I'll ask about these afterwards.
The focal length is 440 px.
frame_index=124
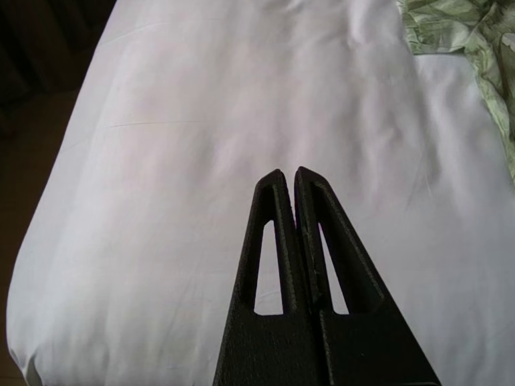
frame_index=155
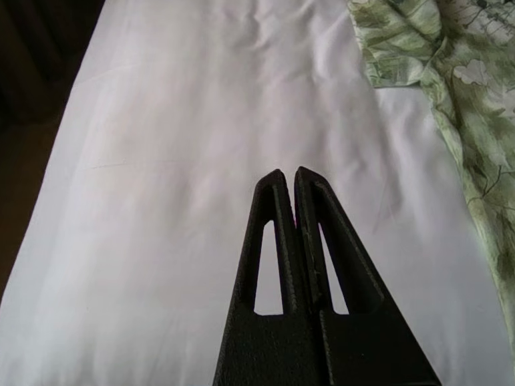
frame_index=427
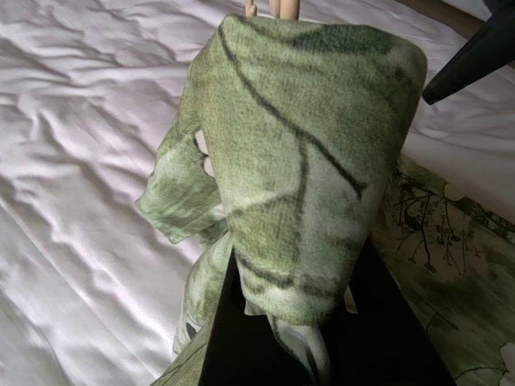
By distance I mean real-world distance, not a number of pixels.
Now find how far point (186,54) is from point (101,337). approximately 344 millimetres
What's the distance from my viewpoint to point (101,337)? approximately 333 millimetres
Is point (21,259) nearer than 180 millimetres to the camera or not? no
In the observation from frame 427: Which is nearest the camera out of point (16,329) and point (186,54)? point (16,329)
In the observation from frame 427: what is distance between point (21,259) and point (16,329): approximately 61 millimetres
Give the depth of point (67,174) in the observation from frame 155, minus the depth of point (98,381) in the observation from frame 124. 114 millimetres
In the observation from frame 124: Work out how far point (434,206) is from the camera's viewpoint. approximately 325 millimetres
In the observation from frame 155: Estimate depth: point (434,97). approximately 457 millimetres
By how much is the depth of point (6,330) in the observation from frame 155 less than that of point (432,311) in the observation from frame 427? 58 millimetres
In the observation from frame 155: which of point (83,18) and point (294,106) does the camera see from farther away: point (83,18)
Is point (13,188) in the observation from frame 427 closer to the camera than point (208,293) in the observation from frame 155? no
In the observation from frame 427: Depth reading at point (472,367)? approximately 328 millimetres
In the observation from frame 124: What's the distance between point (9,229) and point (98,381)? approximately 968 millimetres
